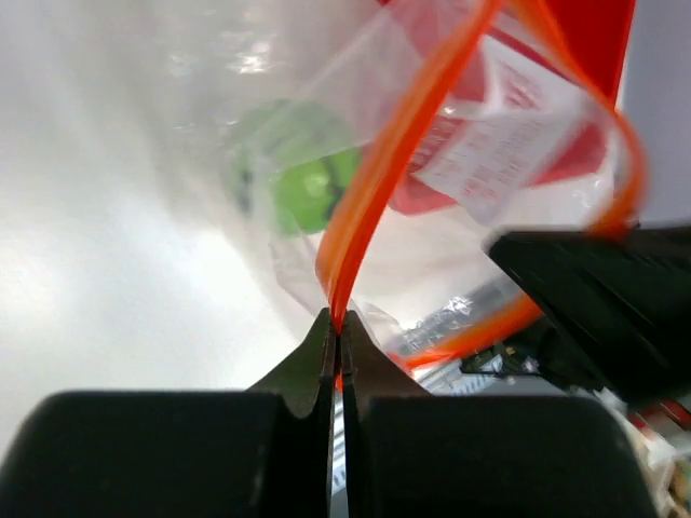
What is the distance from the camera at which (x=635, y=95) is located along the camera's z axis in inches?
24.44

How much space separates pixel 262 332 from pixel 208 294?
0.223 feet

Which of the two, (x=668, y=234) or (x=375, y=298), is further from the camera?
(x=375, y=298)

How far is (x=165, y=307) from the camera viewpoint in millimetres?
343

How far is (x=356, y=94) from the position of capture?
1.160 ft

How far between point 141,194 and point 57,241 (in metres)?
0.064

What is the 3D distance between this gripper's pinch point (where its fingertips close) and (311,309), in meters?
0.265

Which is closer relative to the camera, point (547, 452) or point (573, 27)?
point (547, 452)

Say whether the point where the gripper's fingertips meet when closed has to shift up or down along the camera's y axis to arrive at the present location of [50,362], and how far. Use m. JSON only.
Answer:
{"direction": "down", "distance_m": 0.055}

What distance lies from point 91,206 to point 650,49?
2.359 ft

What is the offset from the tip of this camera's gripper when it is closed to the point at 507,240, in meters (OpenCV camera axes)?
(0.070, -0.029, 0.029)

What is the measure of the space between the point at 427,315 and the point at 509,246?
1.115 ft

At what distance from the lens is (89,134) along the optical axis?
0.279 m

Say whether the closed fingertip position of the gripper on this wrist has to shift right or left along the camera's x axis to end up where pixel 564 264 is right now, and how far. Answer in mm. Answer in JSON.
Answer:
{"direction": "right", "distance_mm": 88}

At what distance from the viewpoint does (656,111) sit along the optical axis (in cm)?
61.0

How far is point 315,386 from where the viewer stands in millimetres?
80

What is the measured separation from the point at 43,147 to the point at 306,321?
0.254 meters

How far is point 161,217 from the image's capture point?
0.319m

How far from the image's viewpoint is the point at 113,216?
0.302 meters

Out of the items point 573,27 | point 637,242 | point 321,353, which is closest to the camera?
point 321,353

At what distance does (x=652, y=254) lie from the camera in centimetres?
14.9

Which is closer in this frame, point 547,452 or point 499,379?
point 547,452

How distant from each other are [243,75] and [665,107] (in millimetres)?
613

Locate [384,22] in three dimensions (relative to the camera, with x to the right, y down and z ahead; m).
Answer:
(0.032, -0.204, 0.354)

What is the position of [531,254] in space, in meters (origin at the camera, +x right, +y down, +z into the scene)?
(0.076, -0.004, 0.173)

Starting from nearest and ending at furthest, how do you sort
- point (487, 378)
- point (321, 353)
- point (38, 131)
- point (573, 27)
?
point (321, 353) < point (38, 131) < point (573, 27) < point (487, 378)

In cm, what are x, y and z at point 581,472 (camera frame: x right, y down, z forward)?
(1.7, 1.5, 3.0)
